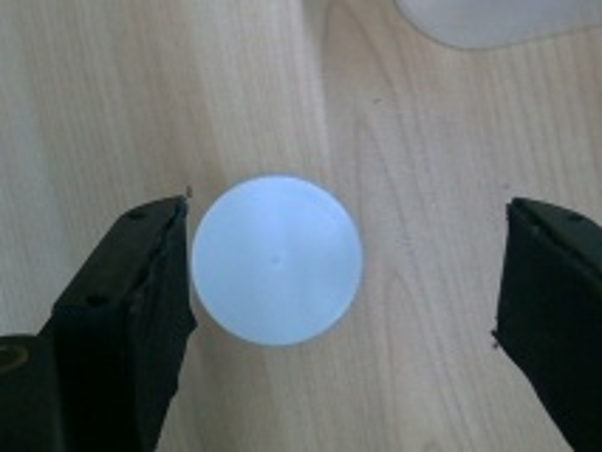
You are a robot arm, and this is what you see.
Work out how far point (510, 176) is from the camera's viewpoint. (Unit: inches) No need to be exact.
~8 inches
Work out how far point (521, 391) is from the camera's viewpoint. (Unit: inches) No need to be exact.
~8 inches
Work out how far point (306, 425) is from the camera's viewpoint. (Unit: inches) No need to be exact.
~8 inches
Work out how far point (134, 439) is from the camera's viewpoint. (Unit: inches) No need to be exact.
~3 inches
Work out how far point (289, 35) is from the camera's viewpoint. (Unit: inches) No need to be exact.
~7 inches
